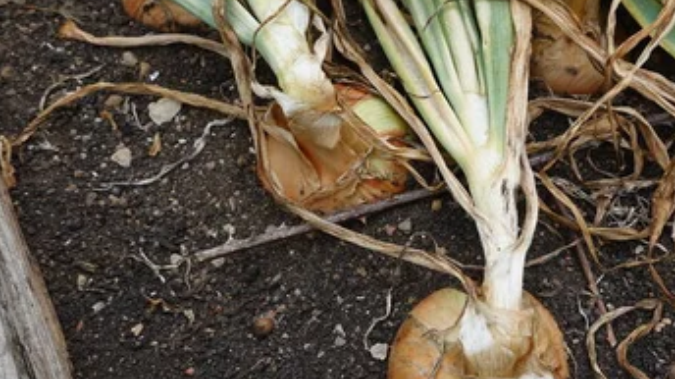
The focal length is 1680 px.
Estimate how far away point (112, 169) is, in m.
0.895
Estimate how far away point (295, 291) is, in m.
0.859
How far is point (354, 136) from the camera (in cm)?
86.3
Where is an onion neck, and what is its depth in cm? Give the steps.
Position in the image: (503, 268)
Opposite edges: (497, 150), (497, 376)
Size in pixels = 376 - 150 = 226 px
True size ~ 10.8 cm
Depth = focal length * true size / size in pixels = 1680 * 10.8 / 226 = 80.3 cm
